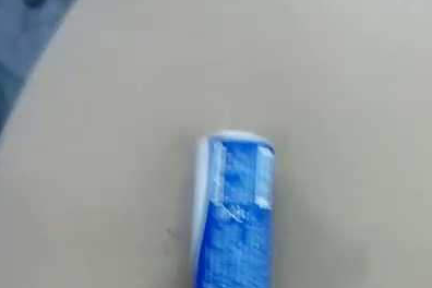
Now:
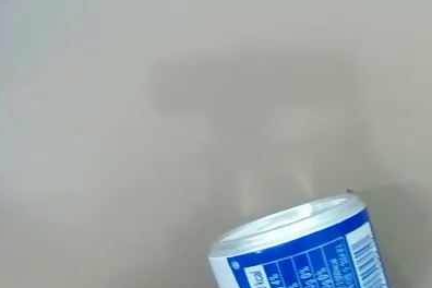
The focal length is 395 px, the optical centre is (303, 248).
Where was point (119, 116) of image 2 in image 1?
[163, 89]
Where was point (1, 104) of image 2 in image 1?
[106, 56]
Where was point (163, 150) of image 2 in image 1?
[176, 112]
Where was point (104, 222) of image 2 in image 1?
[133, 133]
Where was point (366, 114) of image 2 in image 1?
[275, 132]
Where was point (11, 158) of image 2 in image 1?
[99, 84]
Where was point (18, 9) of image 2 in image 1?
[133, 12]
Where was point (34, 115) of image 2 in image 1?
[121, 70]
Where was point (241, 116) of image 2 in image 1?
[217, 112]
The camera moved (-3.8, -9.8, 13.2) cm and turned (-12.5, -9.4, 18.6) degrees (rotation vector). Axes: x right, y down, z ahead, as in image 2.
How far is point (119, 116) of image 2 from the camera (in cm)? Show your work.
In image 1: (163, 89)
Lens distortion: too large to triangulate
Depth by eye ~ 13.6 cm
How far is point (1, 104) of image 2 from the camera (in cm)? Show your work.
In image 1: (106, 56)
Lens distortion: too large to triangulate
Depth by eye ~ 12.6 cm
